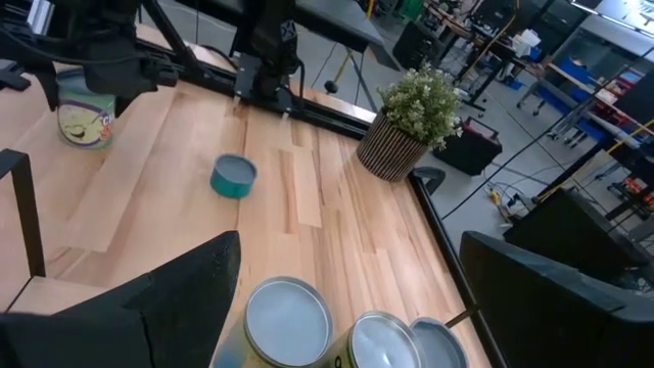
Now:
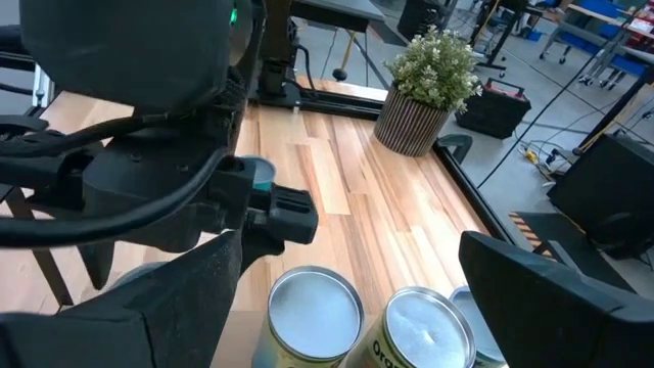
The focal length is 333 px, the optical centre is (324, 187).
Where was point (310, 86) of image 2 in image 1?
[301, 94]
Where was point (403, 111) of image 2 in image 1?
[386, 137]
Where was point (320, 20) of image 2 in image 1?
[321, 32]
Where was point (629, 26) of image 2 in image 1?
[597, 94]
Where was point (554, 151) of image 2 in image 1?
[515, 196]
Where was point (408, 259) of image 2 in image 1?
[369, 279]
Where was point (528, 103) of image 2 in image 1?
[500, 147]
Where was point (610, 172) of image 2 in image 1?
[561, 224]
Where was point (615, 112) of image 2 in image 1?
[573, 170]
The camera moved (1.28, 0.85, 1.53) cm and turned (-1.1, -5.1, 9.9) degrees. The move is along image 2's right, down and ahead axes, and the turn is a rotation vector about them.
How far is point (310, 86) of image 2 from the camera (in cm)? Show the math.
Same point in image 1: (301, 94)
Lens distortion: small
Without the rotation = (301, 94) rotated by (1.1, 5.1, -9.9) degrees = (314, 90)
Disparity in x = 314 - 310 = 4 px, too small to triangulate
Depth ≈ 80.4 cm
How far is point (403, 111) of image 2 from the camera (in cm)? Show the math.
Same point in image 1: (386, 137)
Lens distortion: small
Without the rotation = (386, 137) rotated by (1.1, 5.1, -9.9) degrees = (407, 117)
Disparity in y = 117 - 111 = 6 px, too small to triangulate
Depth ≈ 64.4 cm
